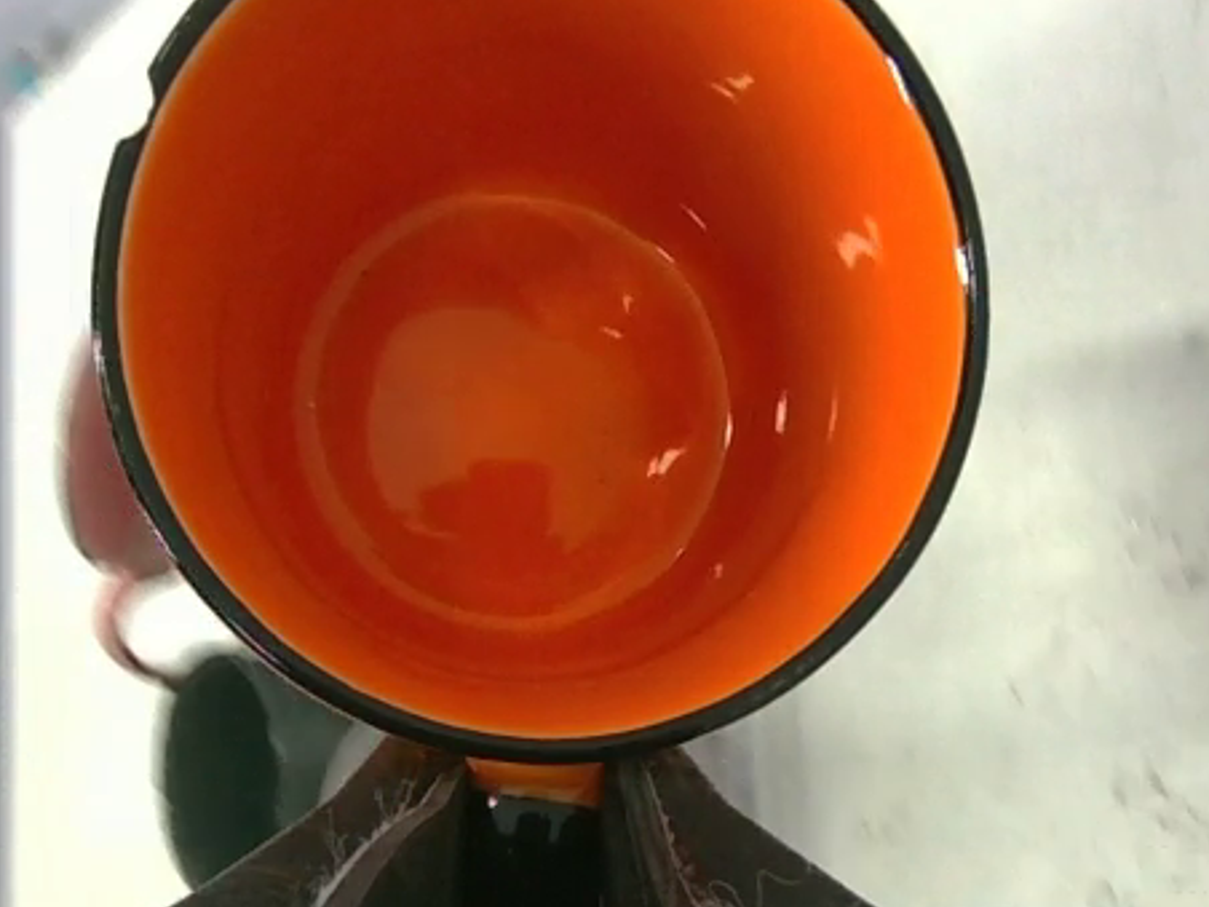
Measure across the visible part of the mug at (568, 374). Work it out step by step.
Actual size ~ 8.3 cm
Opposite edges: (100, 374), (980, 374)
Size in the image = 980 - 100 = 880 px
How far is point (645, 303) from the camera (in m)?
0.148
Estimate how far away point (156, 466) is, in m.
0.110
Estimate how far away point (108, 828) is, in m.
0.672
